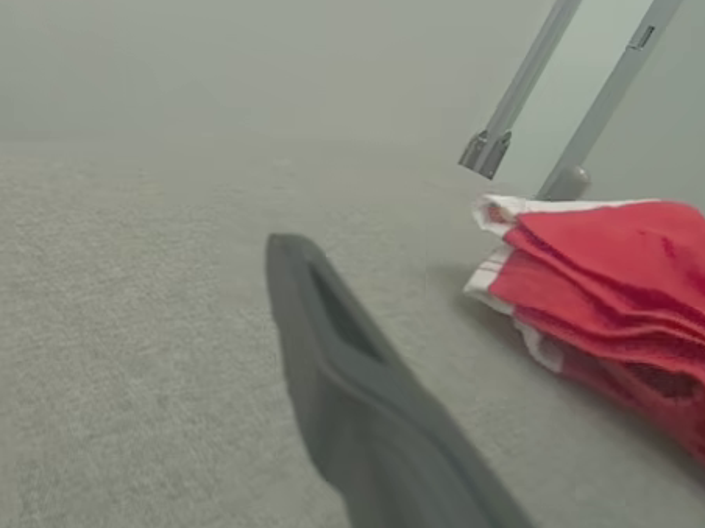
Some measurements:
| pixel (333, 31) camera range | 92.9 centimeters |
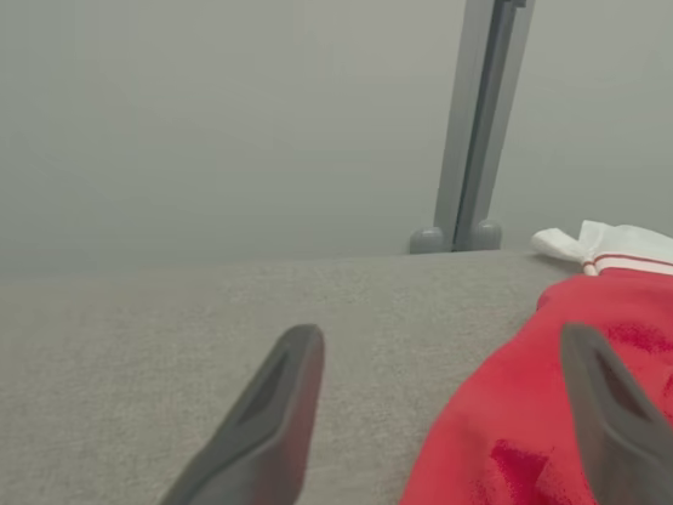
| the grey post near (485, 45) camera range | 57.9 centimeters |
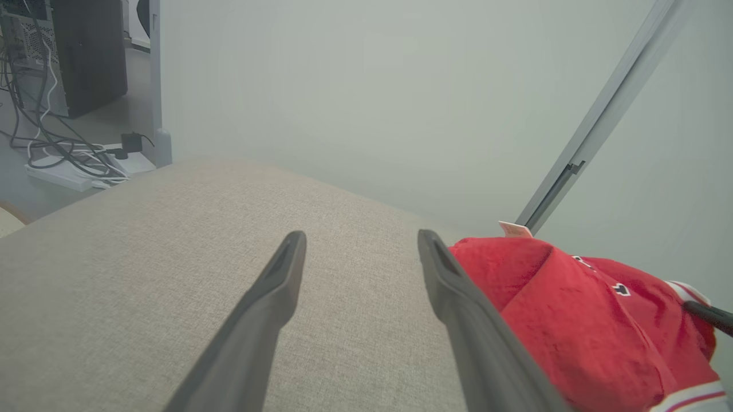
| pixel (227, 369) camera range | 5.6 centimeters |
